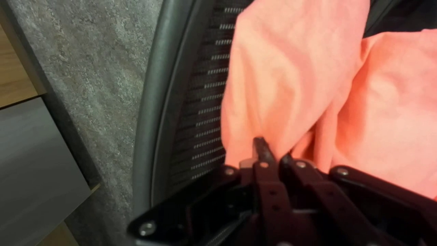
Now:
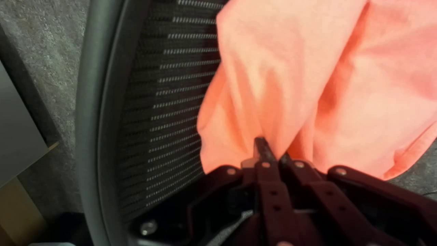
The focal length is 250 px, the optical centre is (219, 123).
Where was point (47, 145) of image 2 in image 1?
[90, 188]
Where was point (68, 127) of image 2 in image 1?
[108, 169]
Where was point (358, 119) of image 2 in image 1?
[390, 149]
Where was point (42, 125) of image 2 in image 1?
[85, 169]
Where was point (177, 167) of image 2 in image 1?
hidden
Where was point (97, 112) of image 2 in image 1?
[150, 167]
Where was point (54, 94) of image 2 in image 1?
[95, 140]
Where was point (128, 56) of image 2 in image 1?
[174, 119]
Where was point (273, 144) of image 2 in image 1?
moved
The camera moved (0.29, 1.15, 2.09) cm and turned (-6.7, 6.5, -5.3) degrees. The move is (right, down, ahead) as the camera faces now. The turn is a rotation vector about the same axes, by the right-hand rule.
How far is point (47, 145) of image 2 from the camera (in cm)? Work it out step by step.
In image 1: (90, 188)
Lens distortion: small
Without the rotation = (90, 188) rotated by (6.7, -6.5, 5.3) degrees = (50, 147)
Disparity in x = 50 − 47 = 3 px, too small to triangulate
Depth by eye ≈ 148.4 cm
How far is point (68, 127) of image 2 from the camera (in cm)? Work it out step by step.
In image 1: (108, 169)
Lens distortion: small
Without the rotation = (108, 169) rotated by (6.7, -6.5, 5.3) degrees = (71, 129)
Disparity in x = 71 − 68 = 3 px, too small to triangulate
Depth by eye ≈ 150.2 cm
